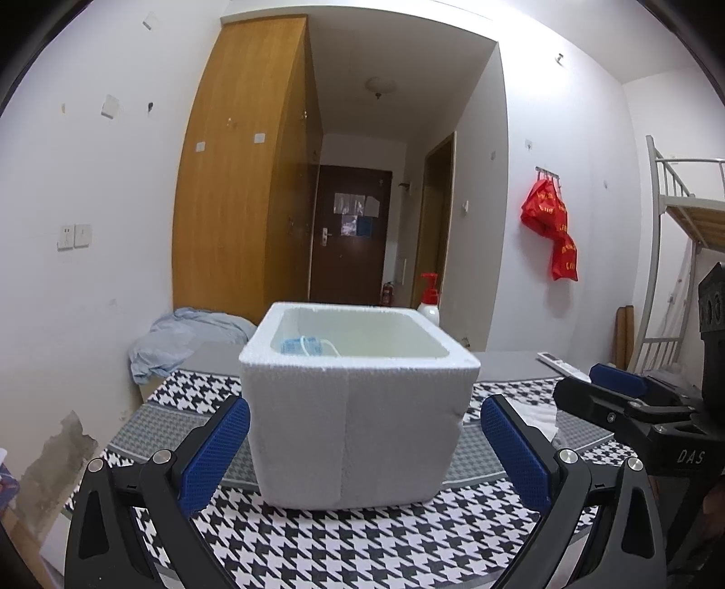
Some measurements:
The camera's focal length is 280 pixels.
please estimate depth for pixel (372, 180)
Answer in metres. 3.63
I'm trying to figure out if pixel (388, 364) or pixel (595, 285) is closer to the camera. Which? pixel (388, 364)
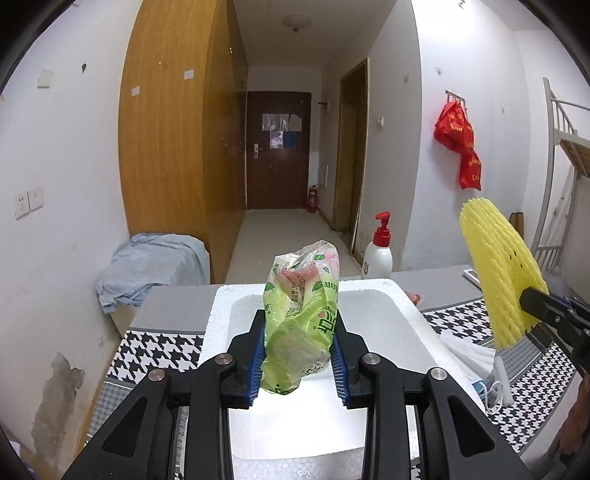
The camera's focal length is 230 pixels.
please estimate depth for pixel (440, 260)
Answer in metres. 1.49
I'm trying to figure out if pixel (414, 184) or pixel (318, 127) is closer to the camera. Which? pixel (414, 184)
